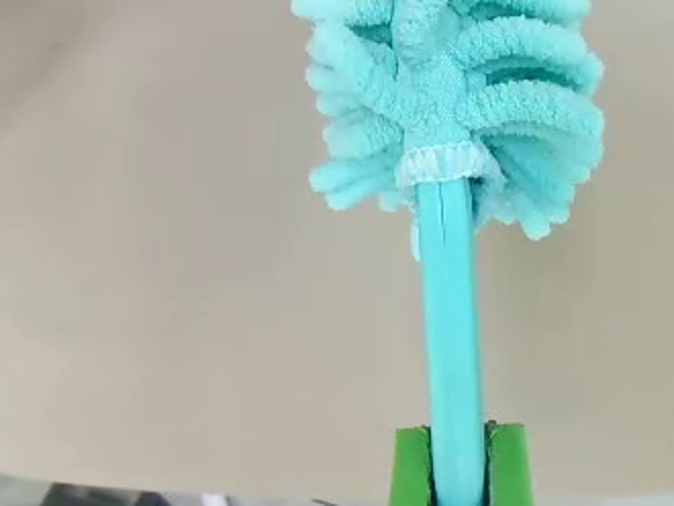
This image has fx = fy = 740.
Query: distance from camera to the point at (587, 127)? In cm, please.
Result: The camera is 12.4 centimeters from the point at (587, 127).
Query: Find the distance between the point at (272, 427) and the camera. In cm, please.
Result: 48.0 centimeters.
Query: If I'm looking through this camera, how far away is the point at (530, 337)? In cm, please.
Result: Estimated at 42.2 centimeters.
Query: Could you work out the distance between the point at (493, 411) and the point at (530, 337)? In cm, please.
Result: Looks like 5.6 centimeters.
Query: Which one's further back, the point at (284, 37) or the point at (62, 331)?
Result: The point at (62, 331), I'd say.
Query: Work out how far the point at (493, 411) is from the camera's viewpoint. In cm, please.
Result: That's 44.4 centimeters.
Query: What's the depth of the point at (401, 374) in this frame? In cm, please.
Result: That's 44.7 centimeters.
